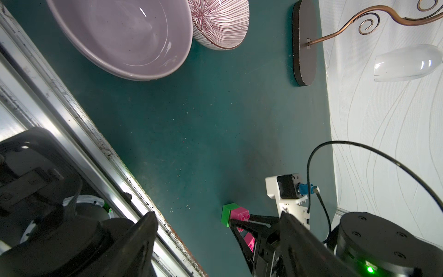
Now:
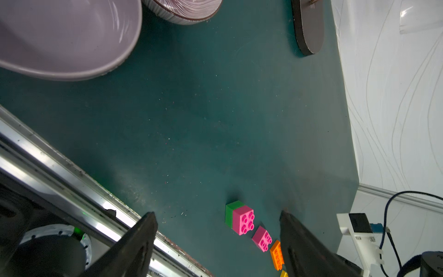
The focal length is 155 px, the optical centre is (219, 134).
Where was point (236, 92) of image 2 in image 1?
[242, 108]
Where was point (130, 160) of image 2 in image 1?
[153, 151]
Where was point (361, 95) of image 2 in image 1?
[343, 127]
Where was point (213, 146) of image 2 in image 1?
[219, 150]
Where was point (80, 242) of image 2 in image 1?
[108, 213]
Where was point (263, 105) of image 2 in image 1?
[262, 122]
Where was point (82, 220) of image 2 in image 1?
[108, 197]
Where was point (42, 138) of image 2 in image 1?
[91, 121]
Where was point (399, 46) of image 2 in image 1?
[374, 90]
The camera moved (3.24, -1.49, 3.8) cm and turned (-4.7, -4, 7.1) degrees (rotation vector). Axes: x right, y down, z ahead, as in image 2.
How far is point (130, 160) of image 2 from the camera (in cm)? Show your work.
In image 1: (153, 151)
Lens distortion: small
Corrected for the turn = (153, 151) rotated by (4.7, 4, -7.1) degrees = (168, 145)
Shift in x = 168 - 130 = 38 px
Pixels from centre = 168 - 219 = -51 px
Depth = (focal length × move right - pixels from centre × move ahead) / shift = (155 × 3.24 - (-51) × 3.8) / 38 = (502.2 - (-193.8)) / 38 = 696 / 38 = 18.3 cm
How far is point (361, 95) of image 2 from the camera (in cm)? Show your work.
In image 1: (343, 127)
Lens distortion: small
Corrected for the turn = (343, 127) rotated by (4.7, 4, -7.1) degrees = (361, 96)
Shift in y = 96 - 95 = 1 px, too small to triangulate
Depth by eye ≈ 60.9 cm
